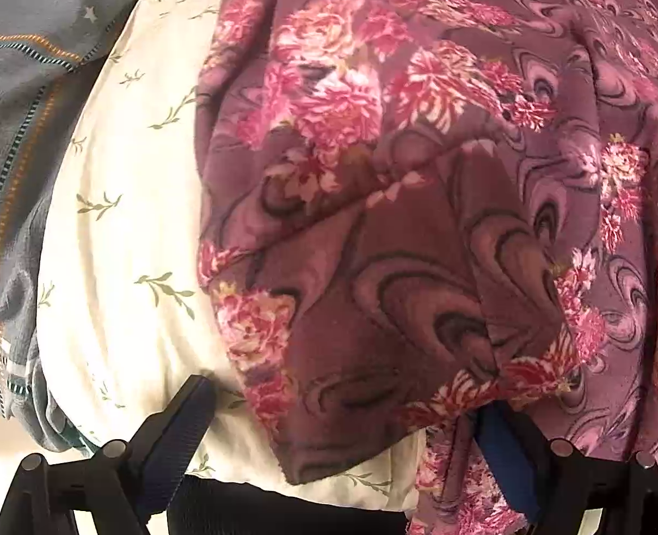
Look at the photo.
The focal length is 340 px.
how about point 457,433, is it farther than 5.8 cm from the camera yep
How far from the camera would you say point 167,391 is? Report lengths in cm. Leave out the unit. 11.7
In this image, which is closer: point 233,395 or point 412,381? point 412,381
